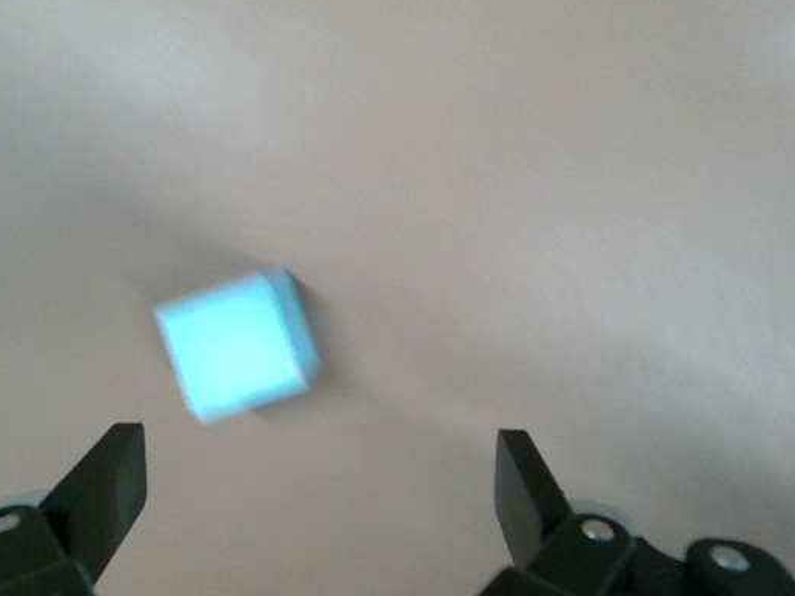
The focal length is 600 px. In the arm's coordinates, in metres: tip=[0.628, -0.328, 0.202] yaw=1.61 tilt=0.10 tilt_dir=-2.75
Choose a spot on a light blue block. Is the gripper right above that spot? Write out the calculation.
Light blue block: at (234, 342)
Spot straight below the gripper: (355, 336)
Gap right in the picture ≈ -0.060 m
Gap up in the picture ≈ 0.006 m
Picture right, in the arm's axes = (cos(yaw), sin(yaw)) = (cos(1.61), sin(1.61)) = (-0.039, 0.999)
Picture up, in the arm's axes = (-sin(yaw), cos(yaw)) = (-0.999, -0.039)
Move = gap right · picture right + gap up · picture up = -0.060 · (-0.039, 0.999) + 0.006 · (-0.999, -0.039) = (-0.004, -0.060) m
Goal = tip + move = (0.628, -0.328) + (-0.004, -0.060) = (0.624, -0.388) m
Distance to move = √((-0.004)² + (-0.060)²) = 0.060 m
Lined up (within 0.02 m)? 0.060 ≥ 0.02, so no
